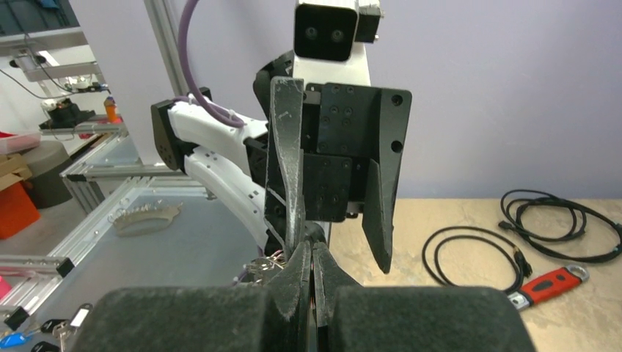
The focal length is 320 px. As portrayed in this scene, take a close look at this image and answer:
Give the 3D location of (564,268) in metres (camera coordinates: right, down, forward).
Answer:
(0.420, 0.150, 0.533)

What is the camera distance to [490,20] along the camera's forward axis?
555 mm

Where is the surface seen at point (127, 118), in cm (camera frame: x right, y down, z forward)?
(-53.9, -17.4, 89.9)

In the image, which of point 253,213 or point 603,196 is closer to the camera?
point 253,213

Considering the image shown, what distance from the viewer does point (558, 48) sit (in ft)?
1.852

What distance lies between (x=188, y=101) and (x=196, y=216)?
34.2 centimetres

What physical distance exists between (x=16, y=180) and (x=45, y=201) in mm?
244

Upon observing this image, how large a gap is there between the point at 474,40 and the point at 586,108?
0.267 metres

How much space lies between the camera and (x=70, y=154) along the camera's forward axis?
2321 millimetres

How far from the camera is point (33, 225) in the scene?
2.071 meters

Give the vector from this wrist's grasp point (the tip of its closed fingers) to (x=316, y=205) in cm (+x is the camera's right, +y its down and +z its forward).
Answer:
(0.2, -1.6, 9.3)

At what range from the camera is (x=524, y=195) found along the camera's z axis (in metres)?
0.712

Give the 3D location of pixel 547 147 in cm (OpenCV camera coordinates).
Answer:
(48.7, -6.9, 66.4)

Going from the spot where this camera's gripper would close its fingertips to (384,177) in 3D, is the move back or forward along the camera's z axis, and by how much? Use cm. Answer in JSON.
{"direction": "forward", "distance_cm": 4.7}

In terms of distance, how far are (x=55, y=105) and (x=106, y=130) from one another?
25.7cm

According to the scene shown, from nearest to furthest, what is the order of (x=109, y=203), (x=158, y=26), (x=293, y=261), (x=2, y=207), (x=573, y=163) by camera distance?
(x=293, y=261) → (x=158, y=26) → (x=573, y=163) → (x=109, y=203) → (x=2, y=207)

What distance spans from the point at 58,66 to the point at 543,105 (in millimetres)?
1291

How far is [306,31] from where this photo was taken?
8.64 inches

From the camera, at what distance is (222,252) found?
0.645m

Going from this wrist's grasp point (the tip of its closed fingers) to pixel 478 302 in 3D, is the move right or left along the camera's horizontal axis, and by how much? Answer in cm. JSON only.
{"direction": "right", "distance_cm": 1.9}

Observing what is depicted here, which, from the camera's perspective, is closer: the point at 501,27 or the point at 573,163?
the point at 501,27

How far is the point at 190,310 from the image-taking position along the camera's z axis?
0.032m

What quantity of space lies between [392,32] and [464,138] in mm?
271

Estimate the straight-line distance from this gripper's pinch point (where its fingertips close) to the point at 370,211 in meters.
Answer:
0.074

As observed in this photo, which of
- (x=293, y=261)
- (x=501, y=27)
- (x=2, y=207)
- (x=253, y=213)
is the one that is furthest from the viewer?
(x=2, y=207)

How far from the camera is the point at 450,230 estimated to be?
650 millimetres

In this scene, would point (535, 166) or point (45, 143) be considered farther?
point (45, 143)
